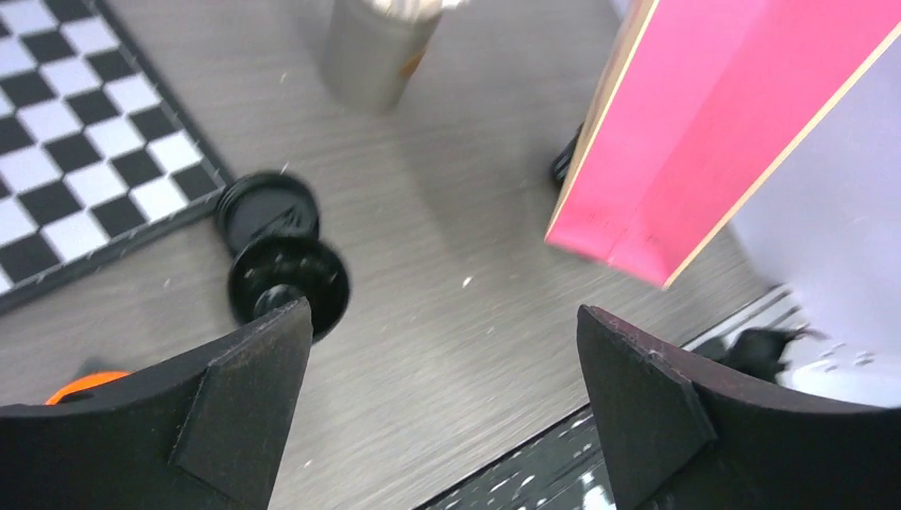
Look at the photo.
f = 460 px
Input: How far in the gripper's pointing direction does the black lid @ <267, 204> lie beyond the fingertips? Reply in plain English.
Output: Along where the gripper points, the separation between its tips and the black lid @ <267, 204> is 238 mm.
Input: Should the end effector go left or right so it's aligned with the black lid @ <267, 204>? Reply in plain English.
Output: The lateral correction needed for the black lid @ <267, 204> is to the left.
